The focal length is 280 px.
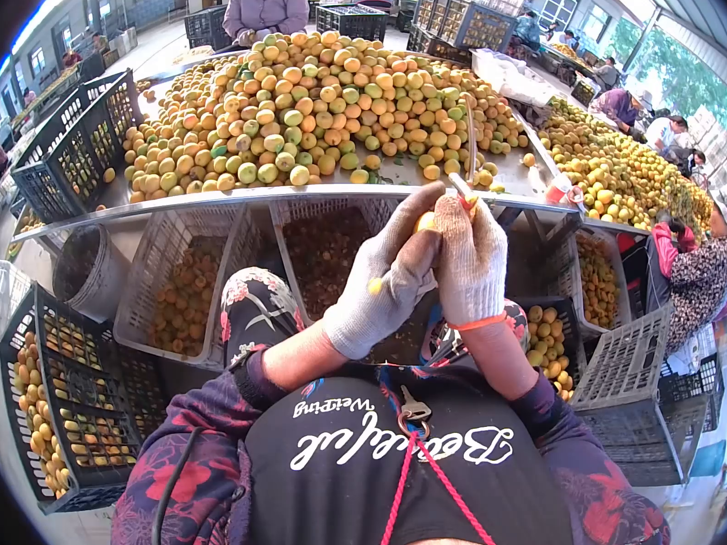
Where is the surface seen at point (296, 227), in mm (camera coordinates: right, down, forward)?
(-246, -162, 1000)

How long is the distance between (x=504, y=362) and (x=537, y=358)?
1.883 ft

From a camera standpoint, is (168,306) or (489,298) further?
(168,306)

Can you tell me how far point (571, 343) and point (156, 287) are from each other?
1356 mm

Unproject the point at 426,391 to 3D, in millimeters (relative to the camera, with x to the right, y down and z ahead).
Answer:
(59, 114, 247)

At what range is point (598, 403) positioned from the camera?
17.24 inches

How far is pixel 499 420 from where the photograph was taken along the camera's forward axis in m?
0.192

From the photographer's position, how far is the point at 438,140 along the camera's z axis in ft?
2.252

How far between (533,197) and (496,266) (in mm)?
679

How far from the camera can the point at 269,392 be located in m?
0.233

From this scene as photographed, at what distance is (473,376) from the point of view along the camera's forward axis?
254mm

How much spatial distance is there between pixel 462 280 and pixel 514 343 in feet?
0.301

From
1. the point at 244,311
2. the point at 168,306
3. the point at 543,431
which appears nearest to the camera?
the point at 543,431

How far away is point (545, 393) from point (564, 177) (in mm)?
663

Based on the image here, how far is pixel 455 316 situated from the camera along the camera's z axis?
0.720ft

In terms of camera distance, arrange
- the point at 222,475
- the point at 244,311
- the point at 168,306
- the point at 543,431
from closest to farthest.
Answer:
the point at 222,475 < the point at 543,431 < the point at 244,311 < the point at 168,306

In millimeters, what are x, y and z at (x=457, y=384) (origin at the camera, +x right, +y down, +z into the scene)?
(89, 109, 244)

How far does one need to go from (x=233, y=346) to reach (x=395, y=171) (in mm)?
555

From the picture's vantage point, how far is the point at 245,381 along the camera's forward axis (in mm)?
240

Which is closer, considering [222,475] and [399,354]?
[222,475]

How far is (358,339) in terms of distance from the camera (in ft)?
0.752

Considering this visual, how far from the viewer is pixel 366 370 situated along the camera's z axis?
10.23 inches
